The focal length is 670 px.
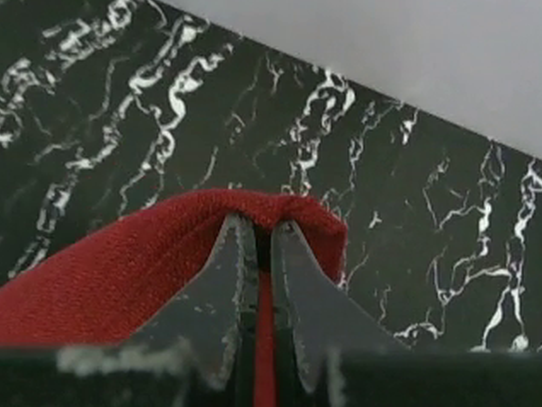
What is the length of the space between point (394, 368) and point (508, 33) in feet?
1.765

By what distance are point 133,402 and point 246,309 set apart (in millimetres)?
60

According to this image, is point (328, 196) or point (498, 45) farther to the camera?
point (328, 196)

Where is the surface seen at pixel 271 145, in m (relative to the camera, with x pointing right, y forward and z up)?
(0.001, 0.632, 0.056)

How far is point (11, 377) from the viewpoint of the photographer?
0.034m

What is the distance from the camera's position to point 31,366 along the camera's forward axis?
35 millimetres

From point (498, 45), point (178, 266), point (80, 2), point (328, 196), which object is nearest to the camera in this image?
point (178, 266)

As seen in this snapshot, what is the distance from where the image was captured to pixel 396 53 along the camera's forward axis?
0.601 m

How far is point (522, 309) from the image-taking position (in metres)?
0.586

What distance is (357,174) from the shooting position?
626 mm

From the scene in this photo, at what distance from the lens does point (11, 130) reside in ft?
2.032

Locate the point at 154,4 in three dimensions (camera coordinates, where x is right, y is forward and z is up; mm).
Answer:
(-123, 687, 210)

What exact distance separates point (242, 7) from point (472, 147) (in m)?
0.262

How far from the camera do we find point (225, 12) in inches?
25.99

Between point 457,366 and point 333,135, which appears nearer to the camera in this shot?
point 457,366

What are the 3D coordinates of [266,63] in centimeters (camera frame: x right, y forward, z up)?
(-0.4, 66.7, 14.2)

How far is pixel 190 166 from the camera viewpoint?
618 millimetres

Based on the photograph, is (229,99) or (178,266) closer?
(178,266)

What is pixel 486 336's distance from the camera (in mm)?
576

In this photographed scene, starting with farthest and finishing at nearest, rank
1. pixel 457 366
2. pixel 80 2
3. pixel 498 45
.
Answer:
pixel 80 2 > pixel 498 45 > pixel 457 366

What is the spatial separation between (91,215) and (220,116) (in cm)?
15.2

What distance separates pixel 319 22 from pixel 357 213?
0.590ft

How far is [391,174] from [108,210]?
0.858 feet
